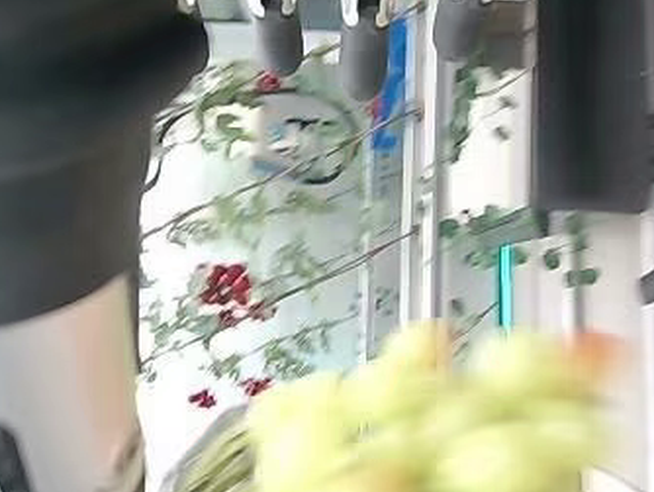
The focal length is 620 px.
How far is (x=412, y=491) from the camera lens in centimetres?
14.0

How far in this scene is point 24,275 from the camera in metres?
0.07

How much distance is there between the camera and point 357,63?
0.19 meters

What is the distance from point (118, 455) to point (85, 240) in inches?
1.34

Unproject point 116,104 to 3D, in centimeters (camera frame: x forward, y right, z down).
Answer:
(6.3, -2.2, -1.5)

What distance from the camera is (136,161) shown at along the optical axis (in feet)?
0.23

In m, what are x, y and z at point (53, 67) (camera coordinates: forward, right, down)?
(0.057, -0.027, -0.017)

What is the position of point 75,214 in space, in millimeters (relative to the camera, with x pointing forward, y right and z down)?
(66, -28, -3)

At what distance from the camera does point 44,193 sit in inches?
2.49

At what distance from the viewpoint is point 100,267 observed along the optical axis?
7.2 centimetres

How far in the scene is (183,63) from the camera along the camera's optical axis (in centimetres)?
6.9

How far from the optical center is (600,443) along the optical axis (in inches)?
5.62

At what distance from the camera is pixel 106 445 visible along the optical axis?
0.272 ft
